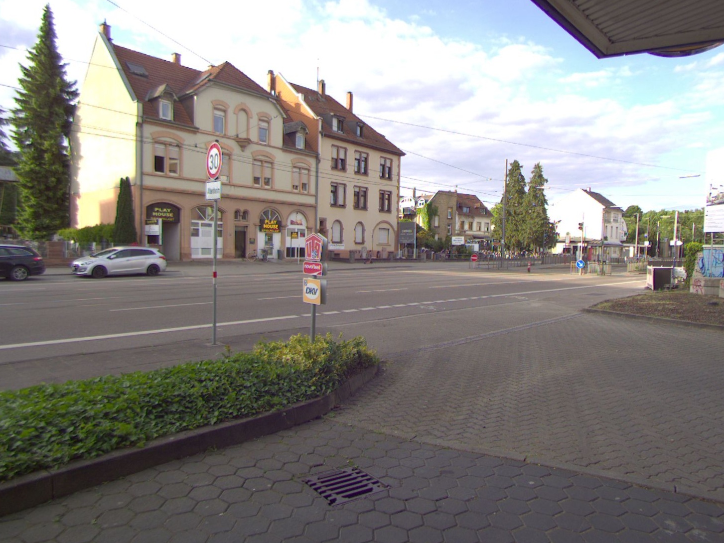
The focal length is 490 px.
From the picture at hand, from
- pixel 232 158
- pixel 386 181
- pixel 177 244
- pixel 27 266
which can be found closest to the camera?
pixel 27 266

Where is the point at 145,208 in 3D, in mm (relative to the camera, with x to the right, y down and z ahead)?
(-14666, -4113, 33807)

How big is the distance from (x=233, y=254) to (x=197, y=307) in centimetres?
2690

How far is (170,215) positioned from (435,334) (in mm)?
29738

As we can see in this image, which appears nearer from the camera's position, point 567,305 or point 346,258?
point 567,305

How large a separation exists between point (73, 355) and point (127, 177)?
96.1 feet

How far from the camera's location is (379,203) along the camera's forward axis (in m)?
52.0

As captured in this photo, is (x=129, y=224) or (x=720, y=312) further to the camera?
(x=129, y=224)

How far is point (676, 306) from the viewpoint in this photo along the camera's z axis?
473 inches

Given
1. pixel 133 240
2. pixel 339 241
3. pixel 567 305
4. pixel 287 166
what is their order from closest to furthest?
pixel 567 305
pixel 133 240
pixel 287 166
pixel 339 241

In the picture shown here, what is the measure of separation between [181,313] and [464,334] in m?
6.73

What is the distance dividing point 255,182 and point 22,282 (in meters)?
22.9

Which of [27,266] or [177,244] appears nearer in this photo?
[27,266]

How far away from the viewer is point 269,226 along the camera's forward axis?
136ft

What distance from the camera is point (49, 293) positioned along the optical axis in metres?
14.7

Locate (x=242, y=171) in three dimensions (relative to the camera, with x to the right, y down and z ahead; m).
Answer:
(-9.40, -7.56, 38.99)

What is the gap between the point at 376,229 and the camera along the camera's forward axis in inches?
2033

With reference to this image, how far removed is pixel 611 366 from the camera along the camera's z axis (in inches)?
269

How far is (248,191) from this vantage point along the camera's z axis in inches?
1554

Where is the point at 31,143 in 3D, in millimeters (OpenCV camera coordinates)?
(-26336, -9780, 39960)

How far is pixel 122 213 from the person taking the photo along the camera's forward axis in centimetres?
3211

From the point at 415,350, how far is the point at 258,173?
34509mm

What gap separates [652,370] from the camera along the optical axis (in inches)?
258
